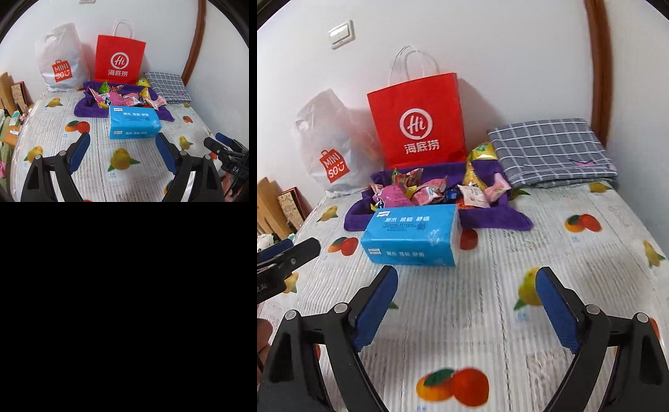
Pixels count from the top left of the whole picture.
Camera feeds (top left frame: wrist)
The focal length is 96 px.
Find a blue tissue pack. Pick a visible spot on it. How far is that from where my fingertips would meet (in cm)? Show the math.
Where the fingertips would meet: at (122, 132), depth ≈ 13.1 cm
Blue tissue pack: at (134, 122), depth ≈ 25.5 cm
Ahead = object depth - fingertip depth = 25.5 - 13.1 = 12.4 cm
Right of the fingertips ≈ 3.0 cm
Down from the fingertips ≈ 0.5 cm
Straight-line distance = √(ahead² + right² + down²) = √(12.4² + 3.0² + 0.5²) = 12.8 cm
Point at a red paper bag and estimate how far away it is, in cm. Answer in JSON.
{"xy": [119, 60], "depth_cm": 40.8}
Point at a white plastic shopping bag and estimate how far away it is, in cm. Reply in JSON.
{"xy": [62, 62], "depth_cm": 30.9}
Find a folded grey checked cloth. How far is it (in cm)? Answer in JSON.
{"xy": [168, 85], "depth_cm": 56.8}
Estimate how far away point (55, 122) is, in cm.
26.2
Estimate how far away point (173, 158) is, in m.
0.066
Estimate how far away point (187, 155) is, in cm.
6.5
